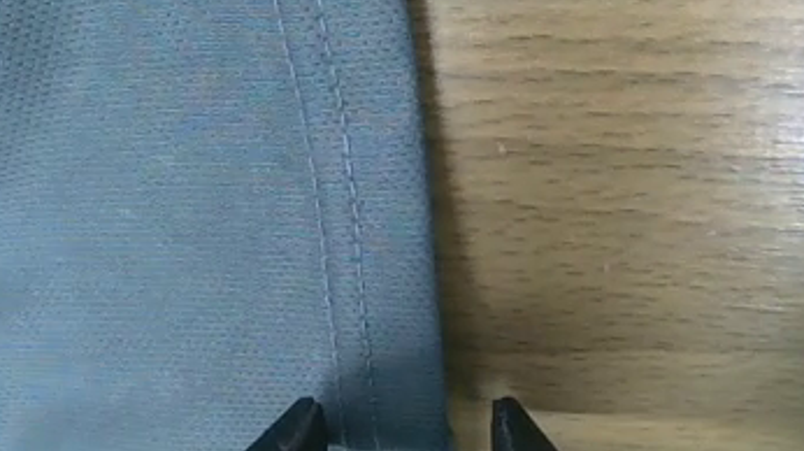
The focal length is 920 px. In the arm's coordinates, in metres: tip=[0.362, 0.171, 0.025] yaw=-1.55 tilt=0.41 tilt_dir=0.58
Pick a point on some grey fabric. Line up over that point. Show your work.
Grey fabric: at (59, 154)
Going straight down, the gripper lands at: (410, 402)
Offset right in the image ≈ -0.056 m
Offset up in the image ≈ 0.039 m
Image right, in the arm's axes = (cos(yaw), sin(yaw)) = (cos(-1.55), sin(-1.55)) = (0.021, -1.000)
Image up, in the arm's axes = (-sin(yaw), cos(yaw)) = (1.000, 0.021)
Move = offset right × image right + offset up × image up = -0.056 × (0.021, -1.000) + 0.039 × (1.000, 0.021) = (0.038, 0.057) m
Goal = tip + move = (0.362, 0.171) + (0.038, 0.057) = (0.400, 0.228) m
Distance to move = √(0.038² + 0.057²) = 0.069 m
Already lined up (within 0.02 m)? 0.069 ≥ 0.02, so no
